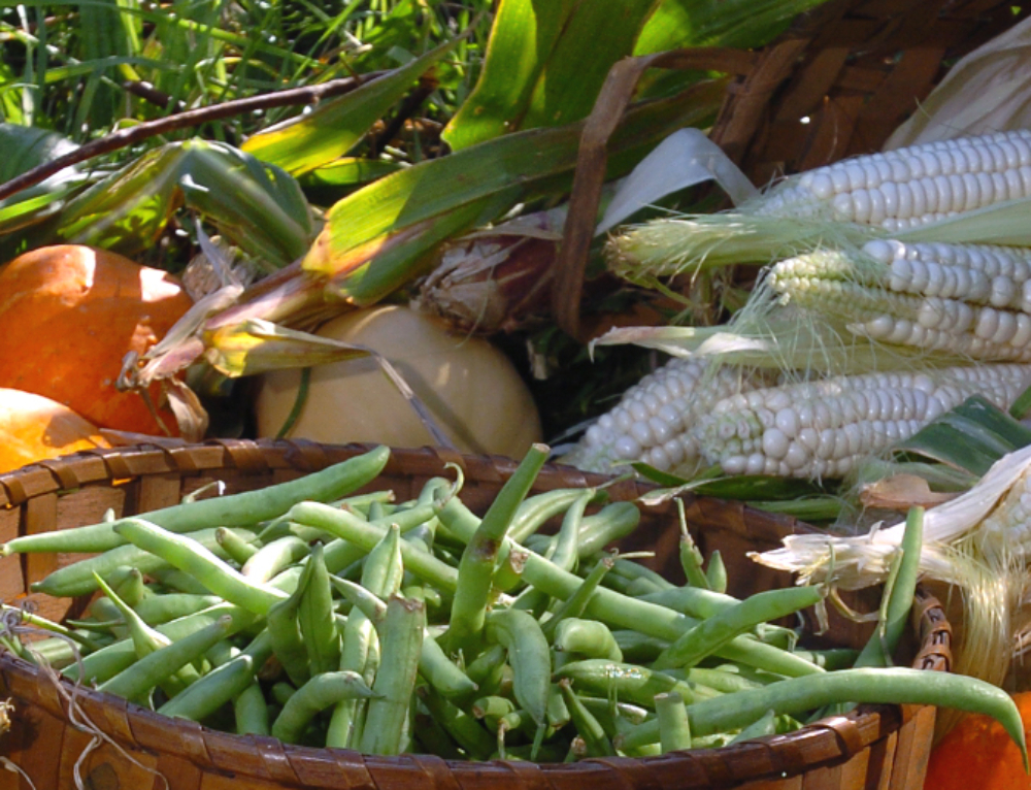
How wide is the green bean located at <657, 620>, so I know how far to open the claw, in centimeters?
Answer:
Approx. 1.0 centimeters
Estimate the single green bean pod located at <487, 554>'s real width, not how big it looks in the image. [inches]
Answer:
Approx. 0.4 inches
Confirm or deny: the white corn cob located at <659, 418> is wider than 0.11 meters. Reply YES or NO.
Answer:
NO
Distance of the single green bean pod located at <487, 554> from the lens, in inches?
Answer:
Approx. 21.6 inches
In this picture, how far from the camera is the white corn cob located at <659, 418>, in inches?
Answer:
Approx. 30.8 inches
